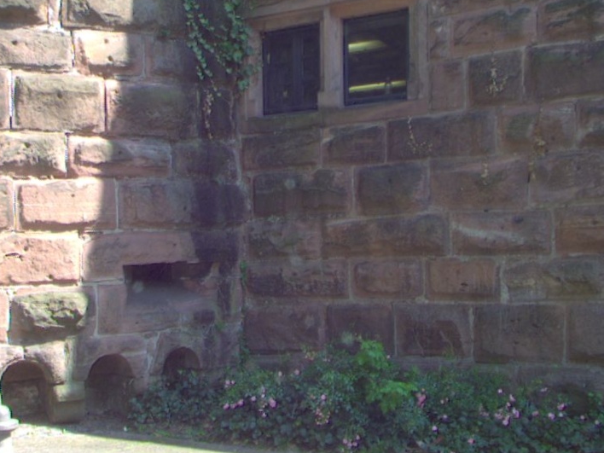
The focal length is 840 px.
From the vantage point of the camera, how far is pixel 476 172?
283 inches

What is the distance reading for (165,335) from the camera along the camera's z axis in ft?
24.2

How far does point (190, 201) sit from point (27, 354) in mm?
1953

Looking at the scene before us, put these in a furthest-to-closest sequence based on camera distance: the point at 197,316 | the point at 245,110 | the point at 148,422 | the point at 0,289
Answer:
the point at 245,110, the point at 197,316, the point at 148,422, the point at 0,289

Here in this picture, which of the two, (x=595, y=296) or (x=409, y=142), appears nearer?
(x=595, y=296)

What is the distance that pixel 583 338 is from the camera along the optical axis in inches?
266

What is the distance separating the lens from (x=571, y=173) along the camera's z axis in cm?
685

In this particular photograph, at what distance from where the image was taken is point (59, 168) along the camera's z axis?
689 cm

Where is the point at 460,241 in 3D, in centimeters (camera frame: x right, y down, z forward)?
(132, 12, 723)

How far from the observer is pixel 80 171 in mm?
6989

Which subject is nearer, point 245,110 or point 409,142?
point 409,142

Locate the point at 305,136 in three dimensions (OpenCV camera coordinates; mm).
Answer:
(16, -788, 7855)

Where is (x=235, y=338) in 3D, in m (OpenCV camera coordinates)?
(-0.65, 1.03, 7.95)

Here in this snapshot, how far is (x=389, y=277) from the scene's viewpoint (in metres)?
7.45

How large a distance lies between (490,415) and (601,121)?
2.34 m

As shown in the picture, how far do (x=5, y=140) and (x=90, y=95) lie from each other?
807 millimetres

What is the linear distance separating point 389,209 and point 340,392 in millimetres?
1804

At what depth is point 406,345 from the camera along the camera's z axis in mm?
7376

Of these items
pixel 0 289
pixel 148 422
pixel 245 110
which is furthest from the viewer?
pixel 245 110

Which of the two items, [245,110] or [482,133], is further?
[245,110]

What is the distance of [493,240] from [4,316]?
407cm

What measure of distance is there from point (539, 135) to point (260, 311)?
9.59 ft

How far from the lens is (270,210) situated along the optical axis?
795 cm
